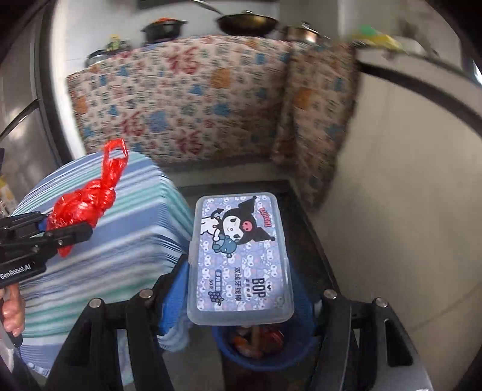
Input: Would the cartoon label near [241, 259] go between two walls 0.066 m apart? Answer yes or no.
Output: Yes.
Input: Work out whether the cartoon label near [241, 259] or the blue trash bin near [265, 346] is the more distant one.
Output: The blue trash bin.
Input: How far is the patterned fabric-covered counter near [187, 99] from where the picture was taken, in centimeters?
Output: Around 61.6 cm.
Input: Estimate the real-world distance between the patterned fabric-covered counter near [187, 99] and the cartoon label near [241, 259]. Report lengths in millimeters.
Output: Around 709 mm.
